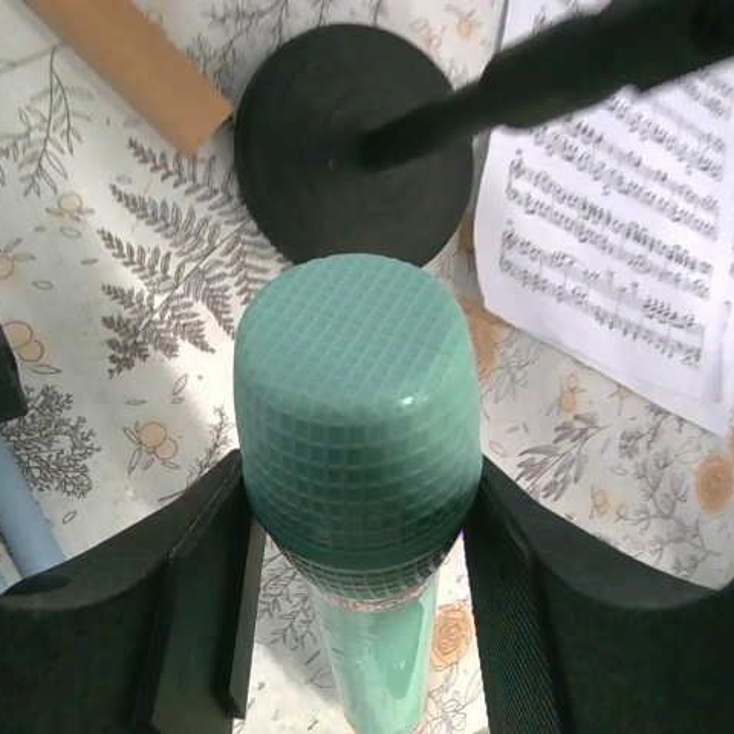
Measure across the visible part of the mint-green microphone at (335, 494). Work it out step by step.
Physical size ≈ 3.9 cm
Endpoints: (249, 497), (475, 491)
Size in the image = √((475 - 249)² + (497 - 491)²) = 226 px
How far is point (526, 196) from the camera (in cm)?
34.7
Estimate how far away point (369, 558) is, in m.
0.11
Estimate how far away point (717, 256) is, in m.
0.43
